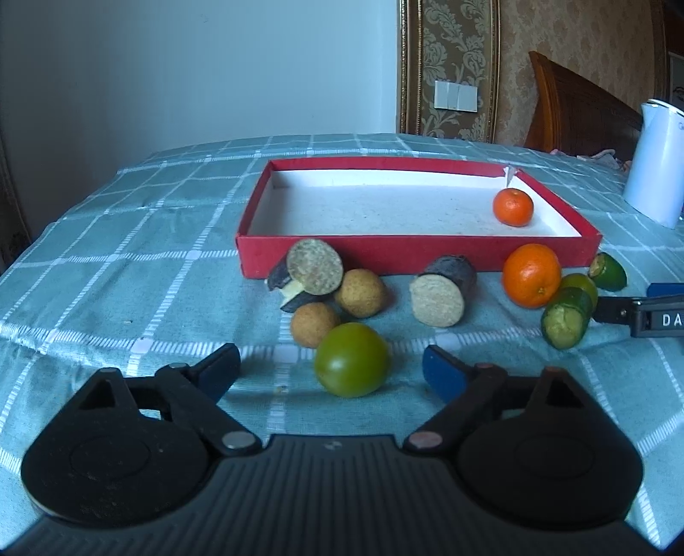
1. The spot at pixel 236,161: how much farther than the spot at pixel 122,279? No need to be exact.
27 cm
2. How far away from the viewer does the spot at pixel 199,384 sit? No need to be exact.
10 cm
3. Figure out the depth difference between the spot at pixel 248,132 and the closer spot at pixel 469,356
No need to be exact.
64 cm
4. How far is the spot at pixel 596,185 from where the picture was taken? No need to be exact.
47 cm
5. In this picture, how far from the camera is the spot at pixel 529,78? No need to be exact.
91 cm
